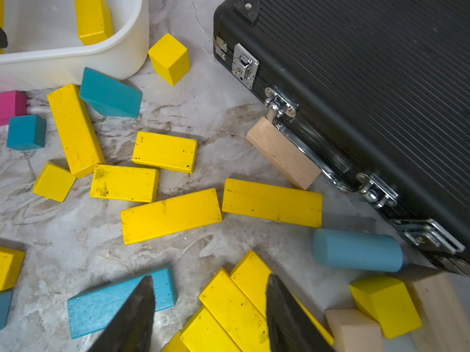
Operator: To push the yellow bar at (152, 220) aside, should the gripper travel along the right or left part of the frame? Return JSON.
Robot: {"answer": "left"}
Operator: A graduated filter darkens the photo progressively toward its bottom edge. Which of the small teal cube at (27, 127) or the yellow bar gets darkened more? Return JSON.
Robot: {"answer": "the yellow bar"}
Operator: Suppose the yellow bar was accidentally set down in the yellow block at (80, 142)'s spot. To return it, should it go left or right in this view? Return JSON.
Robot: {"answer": "right"}
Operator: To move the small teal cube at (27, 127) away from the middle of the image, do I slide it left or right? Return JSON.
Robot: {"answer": "left"}
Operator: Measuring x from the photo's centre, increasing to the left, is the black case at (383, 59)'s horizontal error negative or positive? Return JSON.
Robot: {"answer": "negative"}
